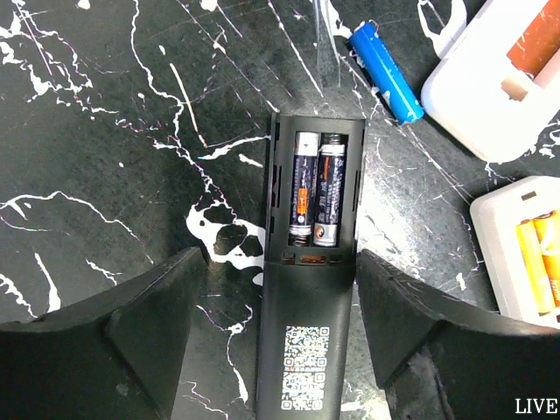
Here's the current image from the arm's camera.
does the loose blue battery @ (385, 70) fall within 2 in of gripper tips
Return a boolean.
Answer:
false
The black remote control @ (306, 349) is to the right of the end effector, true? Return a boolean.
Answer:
true
